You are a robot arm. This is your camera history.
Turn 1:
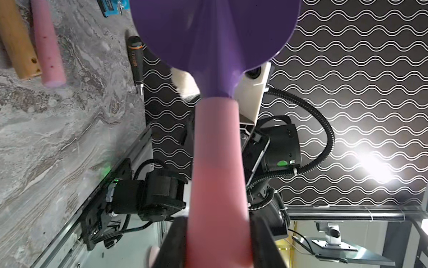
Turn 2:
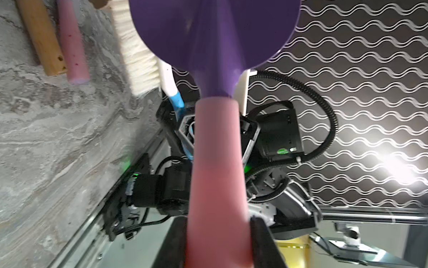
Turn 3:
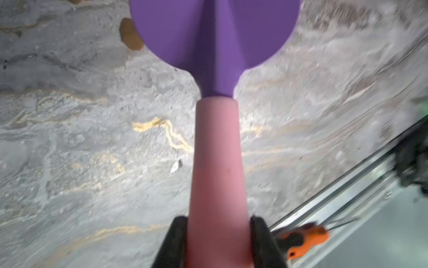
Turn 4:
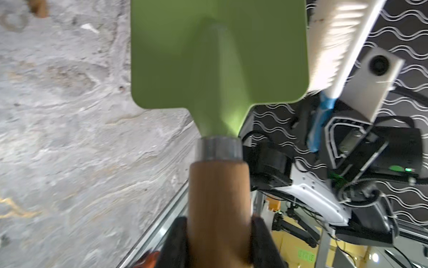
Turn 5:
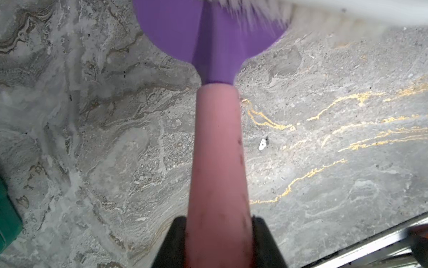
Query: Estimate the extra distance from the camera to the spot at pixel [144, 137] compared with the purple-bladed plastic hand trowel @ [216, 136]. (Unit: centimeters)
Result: 16.1cm
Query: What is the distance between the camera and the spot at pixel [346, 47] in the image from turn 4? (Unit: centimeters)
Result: 16.5cm
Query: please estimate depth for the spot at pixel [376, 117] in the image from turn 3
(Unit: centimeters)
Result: 34.2cm
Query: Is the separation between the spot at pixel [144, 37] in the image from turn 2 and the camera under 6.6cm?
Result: no
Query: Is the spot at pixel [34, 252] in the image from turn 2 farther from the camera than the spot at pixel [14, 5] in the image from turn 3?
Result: yes
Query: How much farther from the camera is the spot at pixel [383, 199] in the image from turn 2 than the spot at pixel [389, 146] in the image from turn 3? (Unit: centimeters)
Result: 44.3cm
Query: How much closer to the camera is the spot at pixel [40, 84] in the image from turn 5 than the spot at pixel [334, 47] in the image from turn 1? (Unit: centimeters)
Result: 43.2cm
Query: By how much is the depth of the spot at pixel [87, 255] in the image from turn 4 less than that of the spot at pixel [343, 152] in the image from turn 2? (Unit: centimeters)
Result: 52.6cm
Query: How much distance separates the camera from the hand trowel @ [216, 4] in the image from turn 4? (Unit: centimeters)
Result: 9.5cm
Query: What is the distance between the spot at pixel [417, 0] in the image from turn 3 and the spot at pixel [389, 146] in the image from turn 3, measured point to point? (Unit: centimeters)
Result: 20.8cm
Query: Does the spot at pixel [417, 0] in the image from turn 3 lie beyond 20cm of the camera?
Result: yes
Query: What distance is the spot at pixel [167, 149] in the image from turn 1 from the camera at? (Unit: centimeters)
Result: 82.1cm
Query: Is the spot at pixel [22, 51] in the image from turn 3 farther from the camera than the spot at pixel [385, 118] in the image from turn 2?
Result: no
